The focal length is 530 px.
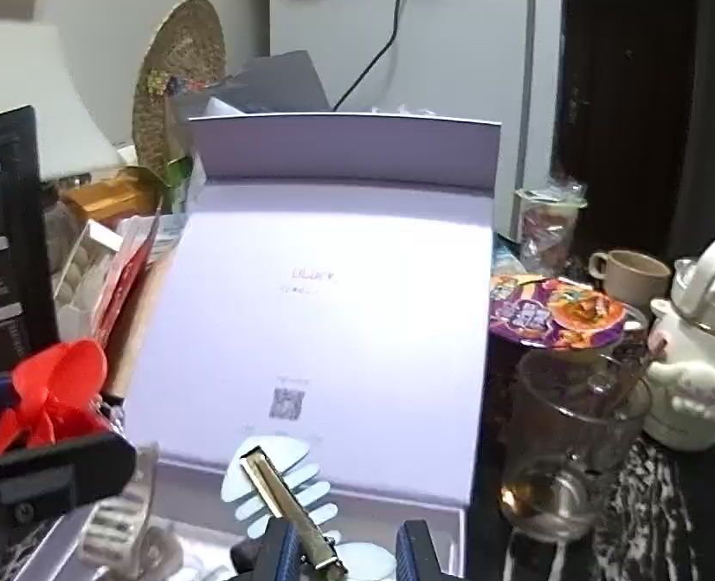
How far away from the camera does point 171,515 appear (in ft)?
1.020

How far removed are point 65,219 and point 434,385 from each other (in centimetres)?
40.5

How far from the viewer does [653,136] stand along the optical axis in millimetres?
3124

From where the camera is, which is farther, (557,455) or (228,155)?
(228,155)

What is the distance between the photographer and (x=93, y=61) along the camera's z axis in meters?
0.609

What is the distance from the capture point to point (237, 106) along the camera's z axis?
516 millimetres

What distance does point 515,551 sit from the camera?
30.3cm

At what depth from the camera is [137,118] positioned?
1.697 feet

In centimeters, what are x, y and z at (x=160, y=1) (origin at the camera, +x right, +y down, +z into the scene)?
(-29.8, -47.1, 71.4)

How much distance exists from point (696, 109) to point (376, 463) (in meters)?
3.704

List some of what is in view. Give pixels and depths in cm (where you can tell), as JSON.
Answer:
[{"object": "pale blue fishbone hair clip", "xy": [303, 521]}, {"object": "glass mug", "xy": [576, 443]}, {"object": "fan", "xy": [56, 378], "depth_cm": 13.5}, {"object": "white bottle", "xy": [705, 357], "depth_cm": 35.3}, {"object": "noodle cup", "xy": [567, 313], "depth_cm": 39.4}, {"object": "box", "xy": [333, 305], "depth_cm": 33.7}]

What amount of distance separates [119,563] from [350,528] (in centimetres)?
13.3

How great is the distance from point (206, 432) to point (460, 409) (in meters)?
0.151

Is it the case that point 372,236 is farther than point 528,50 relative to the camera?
No

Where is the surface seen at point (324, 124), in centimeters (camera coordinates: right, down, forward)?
(-2.3, -11.9, 36.6)

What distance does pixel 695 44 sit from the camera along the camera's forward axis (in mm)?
2757

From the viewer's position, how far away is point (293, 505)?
0.124 meters

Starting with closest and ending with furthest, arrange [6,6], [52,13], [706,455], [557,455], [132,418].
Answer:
[557,455] < [132,418] < [706,455] < [6,6] < [52,13]
